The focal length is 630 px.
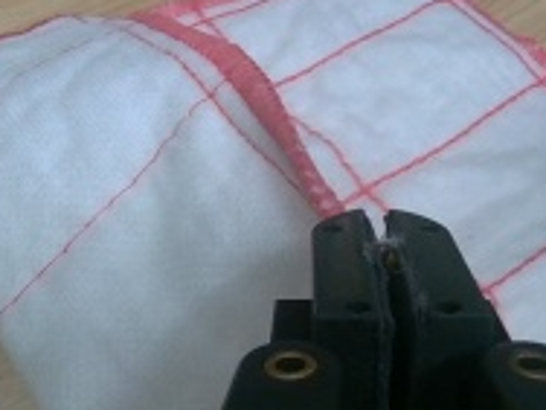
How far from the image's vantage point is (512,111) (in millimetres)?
203

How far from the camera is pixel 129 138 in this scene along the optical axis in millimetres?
169

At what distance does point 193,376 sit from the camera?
13.3cm

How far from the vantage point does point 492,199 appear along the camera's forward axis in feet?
0.600

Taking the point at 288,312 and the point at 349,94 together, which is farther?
the point at 349,94

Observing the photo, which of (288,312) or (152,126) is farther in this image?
(152,126)

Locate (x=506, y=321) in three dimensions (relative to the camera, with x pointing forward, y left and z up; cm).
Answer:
(16.1, -6.2, -3.1)

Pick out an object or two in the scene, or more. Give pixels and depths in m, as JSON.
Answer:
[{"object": "cloth", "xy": [108, 187], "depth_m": 0.162}]

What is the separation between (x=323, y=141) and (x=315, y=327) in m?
0.116

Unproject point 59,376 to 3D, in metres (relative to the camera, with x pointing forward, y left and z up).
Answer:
(0.142, 0.047, -0.038)

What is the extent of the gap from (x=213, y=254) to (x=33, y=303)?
0.043 metres

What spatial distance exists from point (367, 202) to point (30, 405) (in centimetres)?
10.0

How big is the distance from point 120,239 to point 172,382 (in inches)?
1.60

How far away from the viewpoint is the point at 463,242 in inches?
6.83

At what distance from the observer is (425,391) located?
0.077 metres

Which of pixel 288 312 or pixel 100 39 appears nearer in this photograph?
pixel 288 312

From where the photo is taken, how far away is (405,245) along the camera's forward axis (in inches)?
3.84

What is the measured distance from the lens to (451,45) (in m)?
0.218
